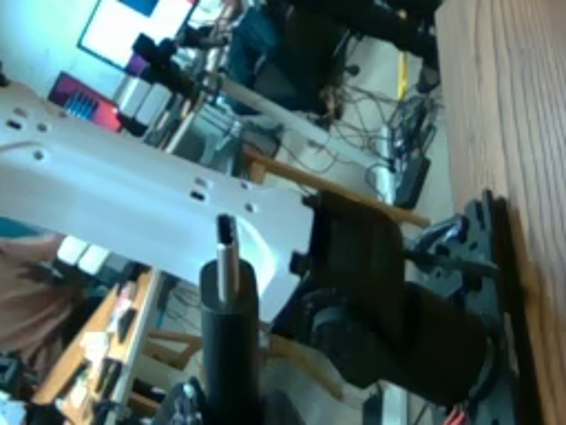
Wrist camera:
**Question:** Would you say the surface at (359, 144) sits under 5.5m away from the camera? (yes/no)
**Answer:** Yes.

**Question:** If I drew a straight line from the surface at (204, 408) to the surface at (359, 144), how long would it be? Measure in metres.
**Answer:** 3.24m.

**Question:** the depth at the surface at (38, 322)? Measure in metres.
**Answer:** 2.67m.

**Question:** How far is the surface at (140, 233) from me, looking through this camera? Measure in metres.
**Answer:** 0.39m.

